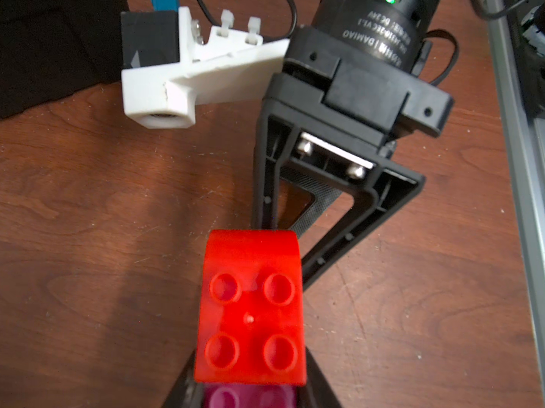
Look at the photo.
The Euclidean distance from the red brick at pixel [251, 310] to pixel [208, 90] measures 101 millimeters.
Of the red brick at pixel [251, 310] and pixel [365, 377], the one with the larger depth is pixel [365, 377].
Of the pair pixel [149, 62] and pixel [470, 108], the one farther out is pixel [470, 108].
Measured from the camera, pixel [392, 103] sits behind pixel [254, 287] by 28 millimeters.
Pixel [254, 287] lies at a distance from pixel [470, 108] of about 300 millimeters.
